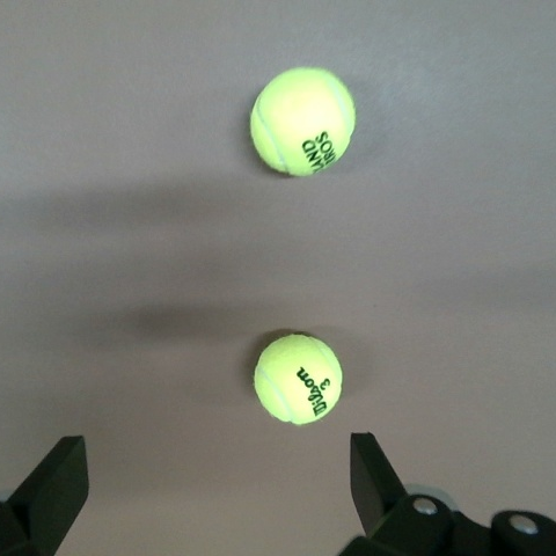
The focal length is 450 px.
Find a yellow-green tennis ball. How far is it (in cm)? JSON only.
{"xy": [304, 116], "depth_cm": 27.1}
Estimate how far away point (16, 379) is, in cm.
39.2
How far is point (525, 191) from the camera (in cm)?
33.8
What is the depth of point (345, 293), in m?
0.36
